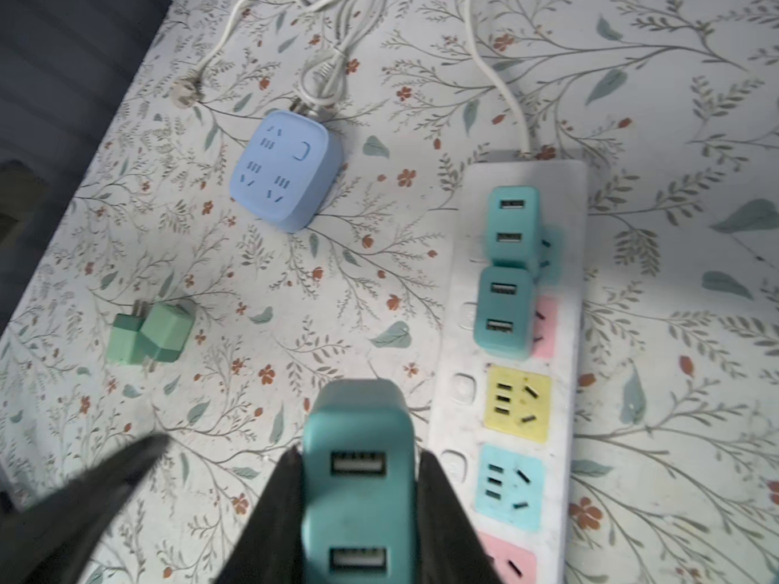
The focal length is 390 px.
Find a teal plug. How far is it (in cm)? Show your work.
Position in the image: (360, 435)
Edges: (304, 492), (414, 492)
Size in the image = 414 − 304 = 110 px
Actual size ≈ 2.4 cm
Distance from the camera = focal length × actual size ÷ size in the image = 390 × 2.4 ÷ 110 = 8.5 cm
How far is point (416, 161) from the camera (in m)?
0.329
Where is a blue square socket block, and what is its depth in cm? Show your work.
Position in the image: (287, 168)
Edges: (260, 218), (312, 121)
Size in the image = √((312 − 260)² + (218 − 121)²) = 110 px
Actual size ≈ 9.6 cm
Distance from the camera = focal length × actual size ÷ size in the image = 390 × 9.6 ÷ 110 = 34.0 cm
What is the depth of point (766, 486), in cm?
18.9
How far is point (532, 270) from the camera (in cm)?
19.8
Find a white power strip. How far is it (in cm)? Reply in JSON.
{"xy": [493, 475], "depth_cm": 21.6}
